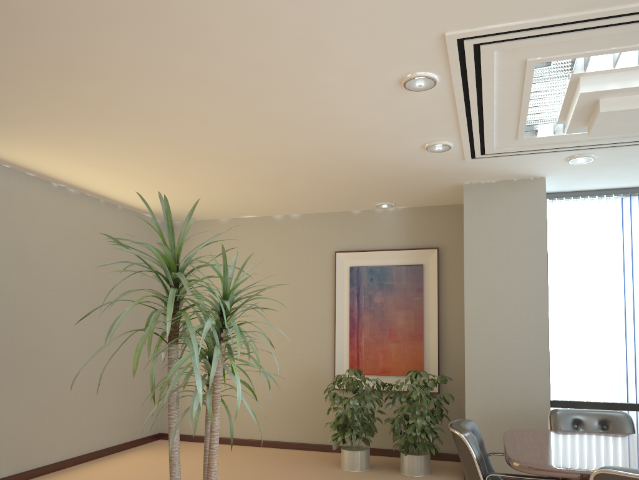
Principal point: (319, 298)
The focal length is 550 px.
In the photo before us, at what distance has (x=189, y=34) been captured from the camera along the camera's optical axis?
292 cm

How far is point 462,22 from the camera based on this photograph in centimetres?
279

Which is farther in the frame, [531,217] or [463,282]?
[463,282]

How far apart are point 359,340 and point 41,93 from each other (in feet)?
14.3

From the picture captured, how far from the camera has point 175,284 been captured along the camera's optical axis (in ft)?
7.63

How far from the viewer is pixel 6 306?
17.3 ft

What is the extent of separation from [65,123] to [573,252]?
5174 millimetres

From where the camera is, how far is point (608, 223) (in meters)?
5.95

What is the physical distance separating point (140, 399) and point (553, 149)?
566 cm

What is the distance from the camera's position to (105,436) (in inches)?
259

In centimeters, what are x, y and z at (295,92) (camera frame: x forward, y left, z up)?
(361, 16, 135)

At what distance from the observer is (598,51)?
3044mm

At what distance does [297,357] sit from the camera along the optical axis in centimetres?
711

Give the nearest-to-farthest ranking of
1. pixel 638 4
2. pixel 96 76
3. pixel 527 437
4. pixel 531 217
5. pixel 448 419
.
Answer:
pixel 638 4 < pixel 96 76 < pixel 527 437 < pixel 531 217 < pixel 448 419

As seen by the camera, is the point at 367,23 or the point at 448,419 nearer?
the point at 367,23

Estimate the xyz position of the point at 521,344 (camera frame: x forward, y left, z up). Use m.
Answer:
(5.43, -2.00, -0.45)

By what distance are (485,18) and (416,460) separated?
430 centimetres

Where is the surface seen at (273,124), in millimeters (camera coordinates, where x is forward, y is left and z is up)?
(4170, 348, 1316)

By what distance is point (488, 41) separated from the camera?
2.94 m

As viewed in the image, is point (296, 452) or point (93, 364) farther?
point (296, 452)

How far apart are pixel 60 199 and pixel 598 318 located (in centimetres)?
594

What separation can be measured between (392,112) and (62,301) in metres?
4.10

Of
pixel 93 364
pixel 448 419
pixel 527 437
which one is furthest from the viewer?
pixel 93 364
